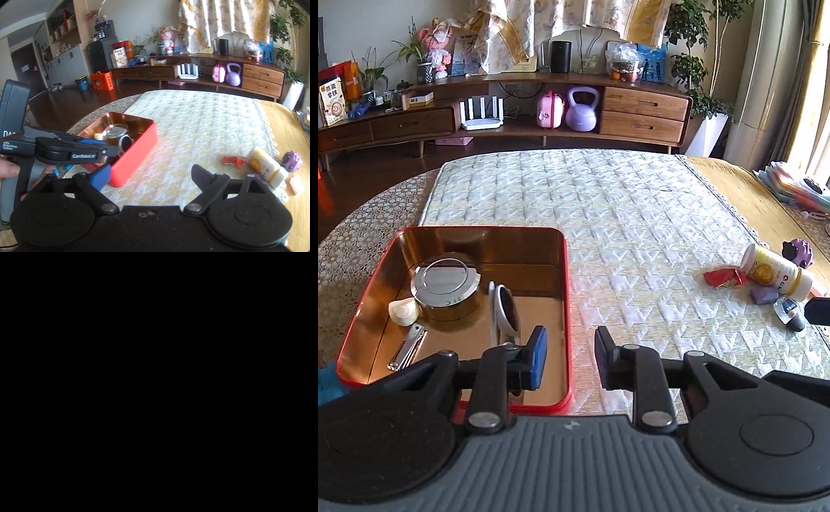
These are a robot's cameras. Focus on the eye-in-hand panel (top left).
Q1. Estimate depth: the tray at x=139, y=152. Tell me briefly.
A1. The camera sees the tray at x=139, y=152 at a depth of 32.9 centimeters.

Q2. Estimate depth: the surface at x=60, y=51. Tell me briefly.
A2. The camera sees the surface at x=60, y=51 at a depth of 298.6 centimeters.

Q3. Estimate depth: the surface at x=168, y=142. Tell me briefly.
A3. The camera sees the surface at x=168, y=142 at a depth of 38.9 centimeters.

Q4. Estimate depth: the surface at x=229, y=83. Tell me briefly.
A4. The camera sees the surface at x=229, y=83 at a depth of 142.6 centimeters.

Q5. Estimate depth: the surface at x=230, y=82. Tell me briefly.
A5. The camera sees the surface at x=230, y=82 at a depth of 140.0 centimeters.

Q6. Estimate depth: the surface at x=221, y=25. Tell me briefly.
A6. The camera sees the surface at x=221, y=25 at a depth of 119.1 centimeters.

